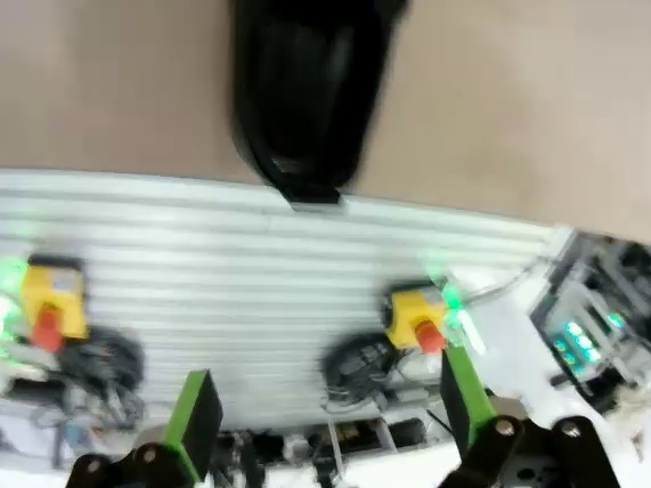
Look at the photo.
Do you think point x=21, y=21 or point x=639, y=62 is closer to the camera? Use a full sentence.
In this photo, of point x=21, y=21 and point x=639, y=62, the one closer to the camera is point x=21, y=21.
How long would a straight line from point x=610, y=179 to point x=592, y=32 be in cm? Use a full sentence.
The real-world distance between point x=610, y=179 and point x=592, y=32 is approximately 18.5 cm.
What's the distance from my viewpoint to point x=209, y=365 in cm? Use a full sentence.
The distance between the lens and point x=209, y=365 is 61.9 cm.
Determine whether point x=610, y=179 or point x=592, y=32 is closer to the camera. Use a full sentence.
Comparing point x=610, y=179 and point x=592, y=32, the smaller distance from the camera belongs to point x=592, y=32.
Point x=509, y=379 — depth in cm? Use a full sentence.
From the lens, point x=509, y=379 is about 56.2 cm away.
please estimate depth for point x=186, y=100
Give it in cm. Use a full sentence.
Point x=186, y=100 has a depth from the camera of 23.3 cm.
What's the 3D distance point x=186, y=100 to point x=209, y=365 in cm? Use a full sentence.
Going straight from point x=186, y=100 to point x=209, y=365 covers 48.6 cm.
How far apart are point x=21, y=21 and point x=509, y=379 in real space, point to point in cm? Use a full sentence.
The Euclidean distance from point x=21, y=21 to point x=509, y=379 measures 68.6 cm.
